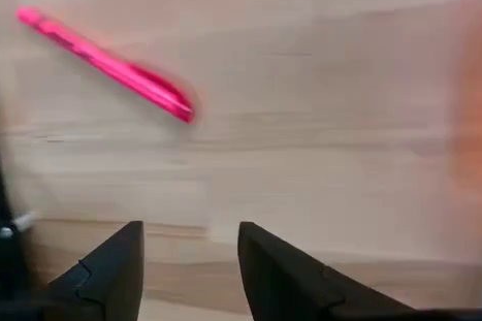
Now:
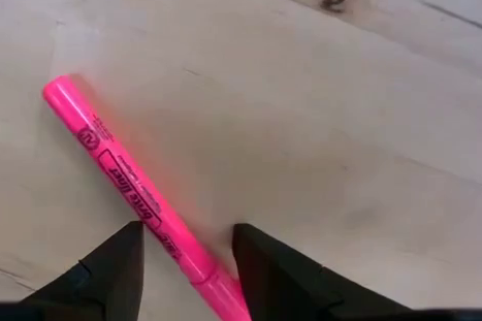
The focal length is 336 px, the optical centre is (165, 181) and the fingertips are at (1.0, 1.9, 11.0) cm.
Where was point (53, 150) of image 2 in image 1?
[33, 47]
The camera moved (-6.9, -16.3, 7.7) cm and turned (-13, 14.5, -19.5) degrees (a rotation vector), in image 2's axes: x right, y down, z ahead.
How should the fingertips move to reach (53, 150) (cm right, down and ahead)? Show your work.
Match in image 1: (33, 47)
Lens distortion: small
Without the rotation = (33, 47) rotated by (13, -14.5, 19.5) degrees = (-21, -147)
Shift in y = -147 - 150 = -297 px
Pixels from centre = -147 - 181 = -328 px
Depth = (focal length * move down - pixels from centre * move ahead) / shift = (336 * (-16.3) - (-328) * 7.7) / (-297) = (-5476.8 - (-2525.6)) / (-297) = -2951.2 / (-297) = 9.9 cm
Right of the camera = (x - centre x) * depth / focal length = (53 - 165) * 9.9 / 336 = -3.3 cm
Down from the camera = (y - centre y) * depth / focal length = (150 - 181) * 9.9 / 336 = -0.9 cm
From the fingertips = (right, down, depth) - fingertips = (-3.3, -0.9, 9.9) - (1.0, 1.9, 11.0) = (-4.3, -2.8, -1.1) cm
Between the fingers? no
